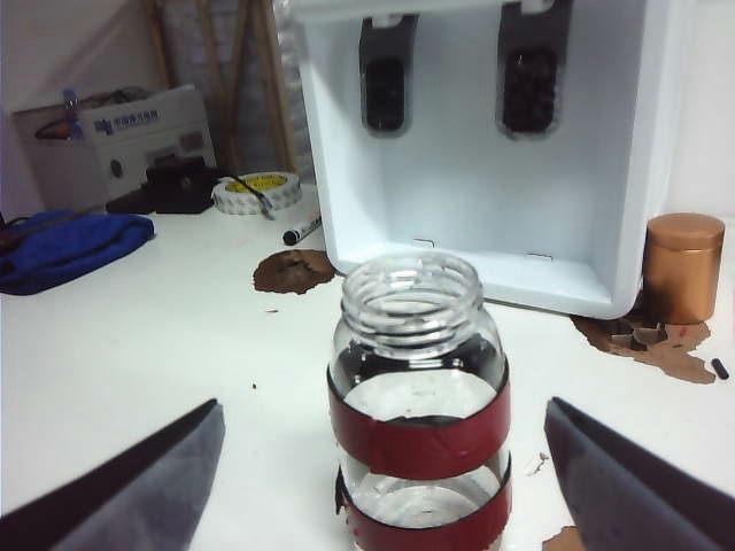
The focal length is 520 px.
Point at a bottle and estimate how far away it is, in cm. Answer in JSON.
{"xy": [419, 392], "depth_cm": 15.6}
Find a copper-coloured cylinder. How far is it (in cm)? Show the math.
Location: (683, 268)
Edges: (675, 324), (687, 214)
Size in the image = sqrt((687 - 675)**2 + (324 - 214)**2) = 111 px
Physical size ~ 7.7 cm
Depth = focal length * physical size / size in the image = 520 * 7.7 / 111 = 36.1 cm
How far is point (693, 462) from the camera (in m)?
0.26
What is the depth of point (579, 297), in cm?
37.3
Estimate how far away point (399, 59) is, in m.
0.36
